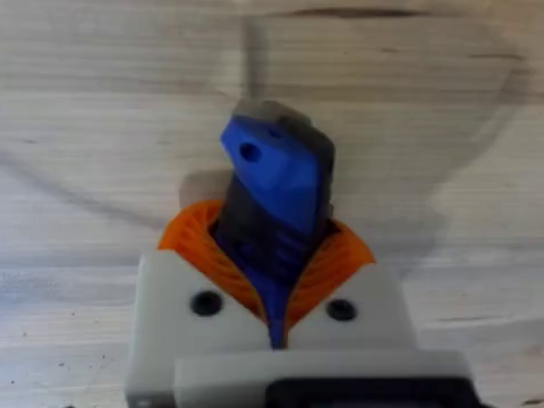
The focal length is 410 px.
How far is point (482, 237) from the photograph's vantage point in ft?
0.730

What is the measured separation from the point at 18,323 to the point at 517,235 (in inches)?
10.60

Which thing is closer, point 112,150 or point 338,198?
point 112,150

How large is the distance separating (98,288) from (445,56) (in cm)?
19.3

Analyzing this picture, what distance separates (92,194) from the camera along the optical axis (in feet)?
0.592

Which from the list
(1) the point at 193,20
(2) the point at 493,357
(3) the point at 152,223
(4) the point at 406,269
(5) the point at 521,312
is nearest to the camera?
(1) the point at 193,20

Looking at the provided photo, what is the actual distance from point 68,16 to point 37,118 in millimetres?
42

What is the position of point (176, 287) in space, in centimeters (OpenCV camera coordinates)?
(-3.3, 2.9, 14.4)

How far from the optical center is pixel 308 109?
17.0 cm

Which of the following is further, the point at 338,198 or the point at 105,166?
the point at 338,198

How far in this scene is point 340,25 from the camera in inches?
6.02

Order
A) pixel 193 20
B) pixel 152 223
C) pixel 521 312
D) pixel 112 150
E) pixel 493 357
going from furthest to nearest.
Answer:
pixel 493 357 → pixel 521 312 → pixel 152 223 → pixel 112 150 → pixel 193 20

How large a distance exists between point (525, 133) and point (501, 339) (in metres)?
0.155

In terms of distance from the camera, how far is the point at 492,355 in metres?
0.285

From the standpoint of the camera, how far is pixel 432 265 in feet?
0.753

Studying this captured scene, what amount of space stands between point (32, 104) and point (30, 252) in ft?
0.244

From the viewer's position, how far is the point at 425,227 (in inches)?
8.41

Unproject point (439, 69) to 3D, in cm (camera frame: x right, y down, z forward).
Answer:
(6.8, -5.4, 16.7)

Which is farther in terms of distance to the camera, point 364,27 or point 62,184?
point 62,184

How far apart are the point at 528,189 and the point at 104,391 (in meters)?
0.267

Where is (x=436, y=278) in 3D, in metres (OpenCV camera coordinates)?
(0.093, 0.042, 0.236)

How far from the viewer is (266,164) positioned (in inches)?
6.18

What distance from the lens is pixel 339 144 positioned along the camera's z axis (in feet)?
0.593
